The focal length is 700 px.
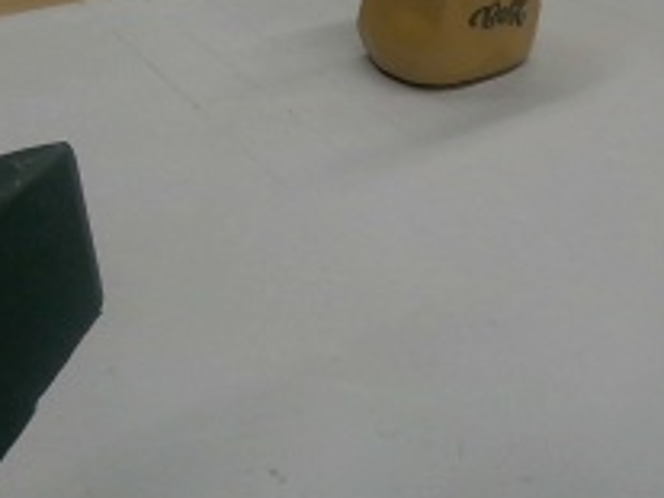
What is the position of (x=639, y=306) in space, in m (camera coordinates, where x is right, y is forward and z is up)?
(0.091, 0.198, -0.017)

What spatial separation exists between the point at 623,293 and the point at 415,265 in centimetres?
6.4

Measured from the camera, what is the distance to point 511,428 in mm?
168

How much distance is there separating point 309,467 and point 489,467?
0.136 ft

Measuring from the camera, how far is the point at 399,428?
17.0 centimetres

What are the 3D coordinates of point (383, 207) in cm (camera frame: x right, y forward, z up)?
(1.8, 24.0, 1.5)

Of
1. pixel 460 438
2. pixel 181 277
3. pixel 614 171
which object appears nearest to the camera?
pixel 460 438

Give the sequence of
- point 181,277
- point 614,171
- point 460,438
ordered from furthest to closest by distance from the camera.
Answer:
point 614,171 → point 181,277 → point 460,438

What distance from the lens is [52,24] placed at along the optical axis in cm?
37.3

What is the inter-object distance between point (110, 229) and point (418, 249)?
100 mm

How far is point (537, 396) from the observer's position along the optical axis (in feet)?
0.573

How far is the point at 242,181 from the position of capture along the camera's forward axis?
25.4 centimetres

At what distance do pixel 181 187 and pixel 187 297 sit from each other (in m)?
0.058

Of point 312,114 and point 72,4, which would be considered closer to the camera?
point 312,114

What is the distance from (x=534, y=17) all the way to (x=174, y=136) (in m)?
0.168

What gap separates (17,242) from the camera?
0.076 meters

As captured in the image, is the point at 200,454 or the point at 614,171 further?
the point at 614,171

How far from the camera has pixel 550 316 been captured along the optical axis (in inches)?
7.72

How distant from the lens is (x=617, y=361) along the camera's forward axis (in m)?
0.183

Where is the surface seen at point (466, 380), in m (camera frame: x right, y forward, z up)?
(0.035, 0.180, -0.034)

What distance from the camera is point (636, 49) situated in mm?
338

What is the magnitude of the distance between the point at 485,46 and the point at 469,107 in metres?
0.029

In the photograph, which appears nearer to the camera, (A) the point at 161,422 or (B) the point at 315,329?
(A) the point at 161,422
